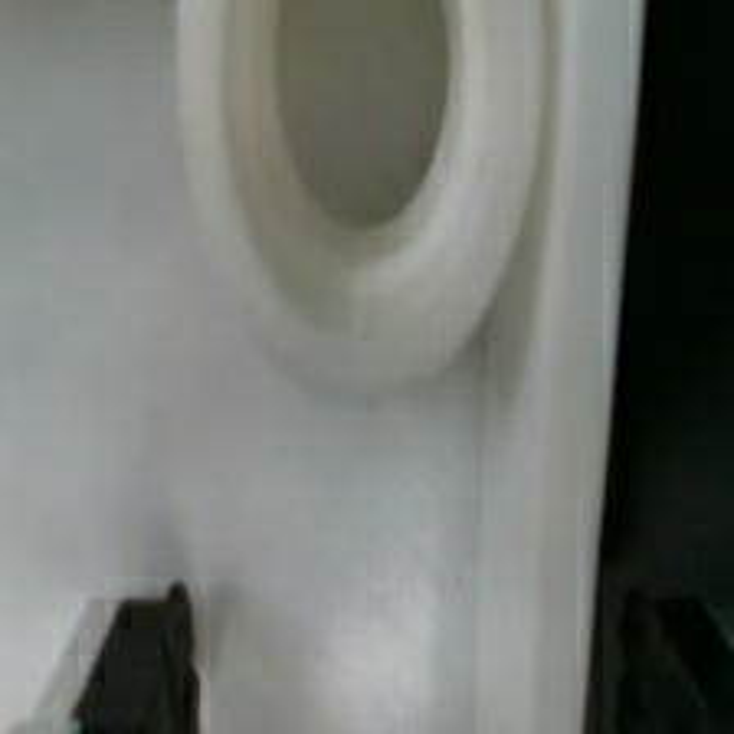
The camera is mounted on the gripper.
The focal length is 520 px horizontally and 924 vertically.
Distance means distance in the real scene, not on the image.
- est. distance point (663, 381) to point (224, 689): 9.1 centimetres
- point (40, 653) z-depth: 10.2 centimetres
- nearer item, point (224, 689) vs point (398, 50): point (398, 50)
- Euclidean distance point (37, 172) to point (398, 50): 6.0 centimetres
